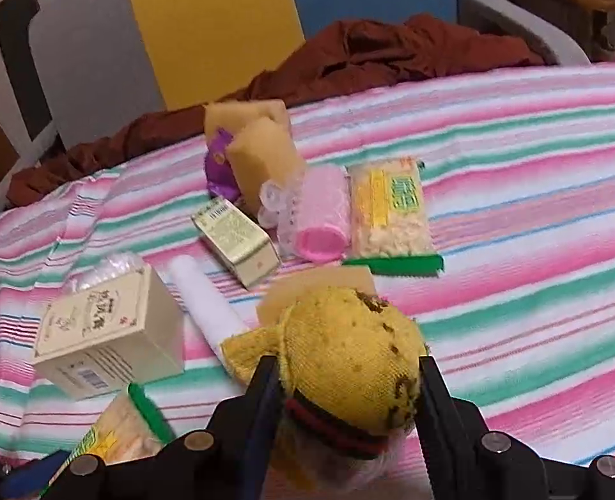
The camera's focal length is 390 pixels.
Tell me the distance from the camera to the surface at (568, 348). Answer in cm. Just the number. 16.6
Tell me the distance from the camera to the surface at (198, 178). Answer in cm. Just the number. 37.2
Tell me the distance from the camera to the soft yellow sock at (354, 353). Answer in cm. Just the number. 10.1
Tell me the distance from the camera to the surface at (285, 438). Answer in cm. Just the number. 11.1
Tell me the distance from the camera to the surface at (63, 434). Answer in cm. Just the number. 21.1
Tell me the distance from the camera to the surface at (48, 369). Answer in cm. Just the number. 20.1
